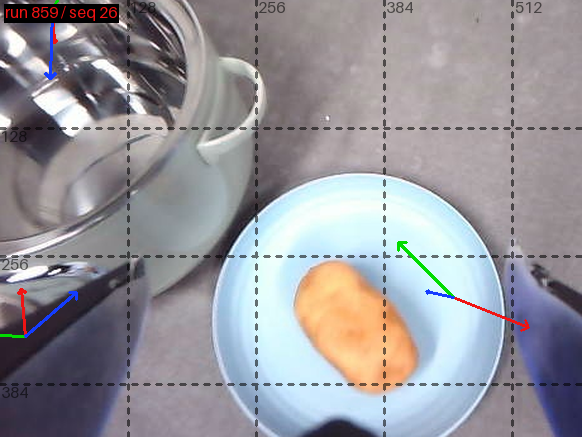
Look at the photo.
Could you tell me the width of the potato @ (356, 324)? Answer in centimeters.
5.3
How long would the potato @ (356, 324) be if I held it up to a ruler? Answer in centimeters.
9.1
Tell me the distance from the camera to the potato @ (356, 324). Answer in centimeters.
35.4
